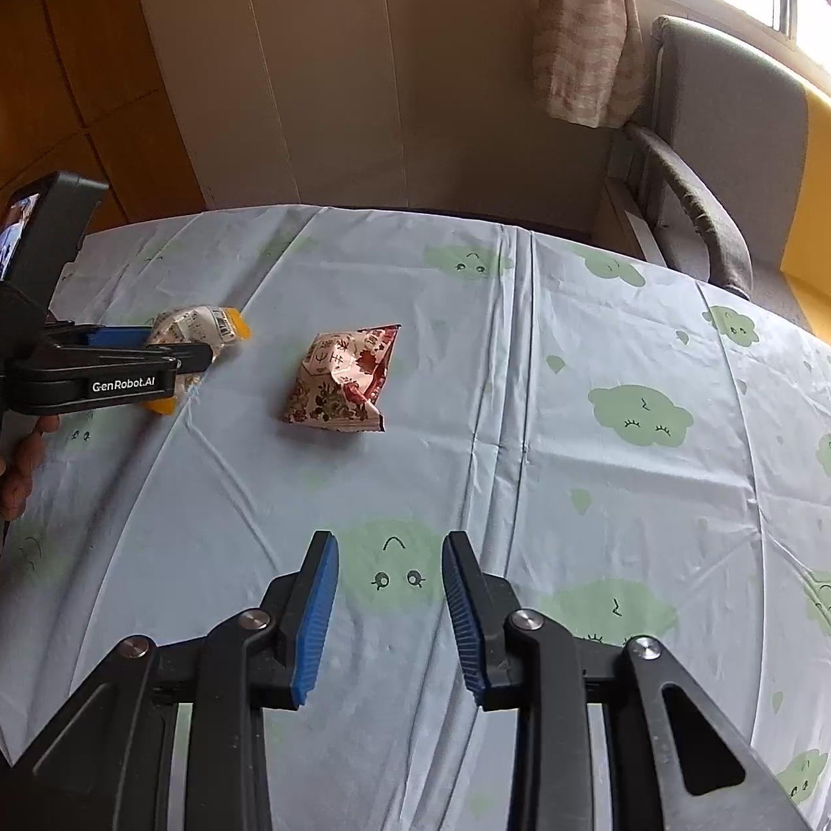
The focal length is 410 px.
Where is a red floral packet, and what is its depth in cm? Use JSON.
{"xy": [340, 379], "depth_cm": 19.9}
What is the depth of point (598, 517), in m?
0.177
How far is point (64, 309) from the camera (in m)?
0.328
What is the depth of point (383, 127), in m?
0.944
